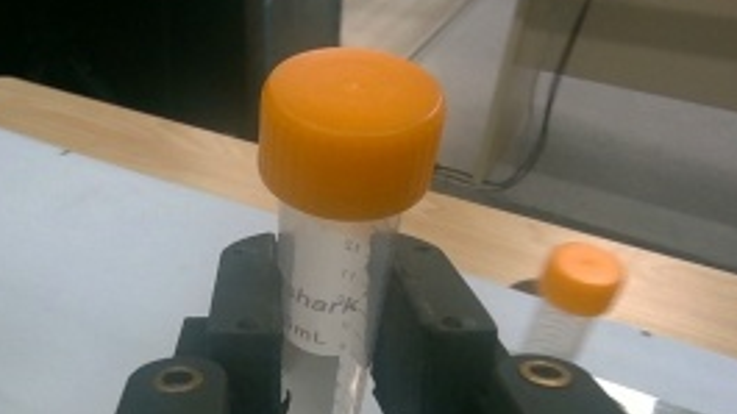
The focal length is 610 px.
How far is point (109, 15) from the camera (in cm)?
134.6
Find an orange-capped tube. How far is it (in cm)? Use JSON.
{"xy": [579, 282], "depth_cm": 16.3}
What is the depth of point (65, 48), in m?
1.448
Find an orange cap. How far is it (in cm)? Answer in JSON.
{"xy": [351, 106], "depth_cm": 6.0}
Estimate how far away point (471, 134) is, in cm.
181.9
